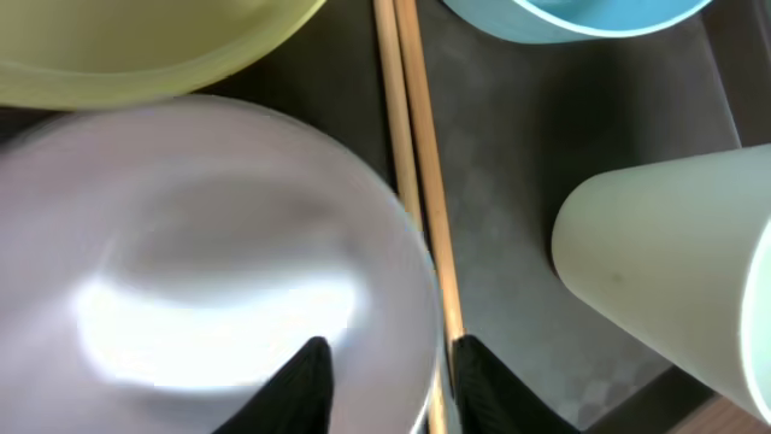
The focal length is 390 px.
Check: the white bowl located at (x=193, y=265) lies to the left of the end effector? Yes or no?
yes
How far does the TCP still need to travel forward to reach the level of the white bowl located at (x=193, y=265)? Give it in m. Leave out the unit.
0.031
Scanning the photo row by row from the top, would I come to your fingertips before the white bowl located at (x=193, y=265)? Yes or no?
no
